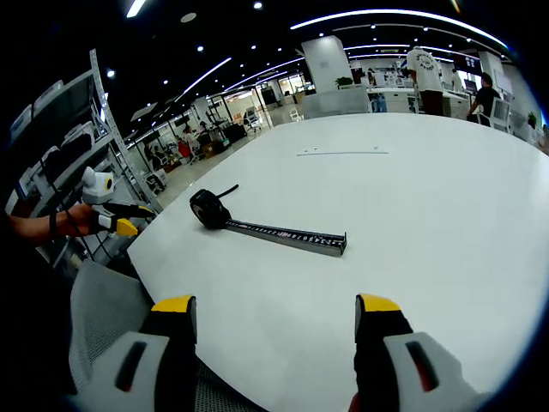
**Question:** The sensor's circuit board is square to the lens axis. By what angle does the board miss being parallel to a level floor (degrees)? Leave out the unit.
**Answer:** 57

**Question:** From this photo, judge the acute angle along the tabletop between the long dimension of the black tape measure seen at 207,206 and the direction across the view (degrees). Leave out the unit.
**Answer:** 30

